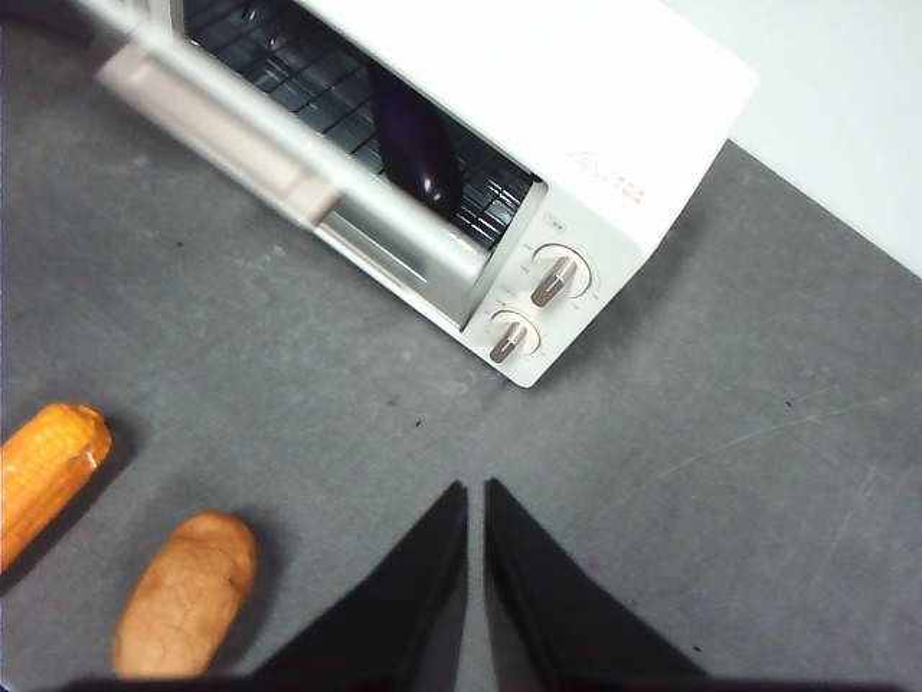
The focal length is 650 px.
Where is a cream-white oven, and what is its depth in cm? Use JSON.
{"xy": [607, 101], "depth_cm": 37.3}
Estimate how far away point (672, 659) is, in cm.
6.8
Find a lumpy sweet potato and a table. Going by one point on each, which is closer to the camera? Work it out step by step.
Lumpy sweet potato: at (186, 593), depth ≈ 31.9 cm
Table: at (692, 476), depth ≈ 52.2 cm
Comparison: 31.9 < 52.2
Closer: lumpy sweet potato
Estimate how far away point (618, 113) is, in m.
0.371
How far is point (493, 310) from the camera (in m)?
0.432
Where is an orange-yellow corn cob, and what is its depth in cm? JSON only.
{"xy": [43, 462], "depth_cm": 33.7}
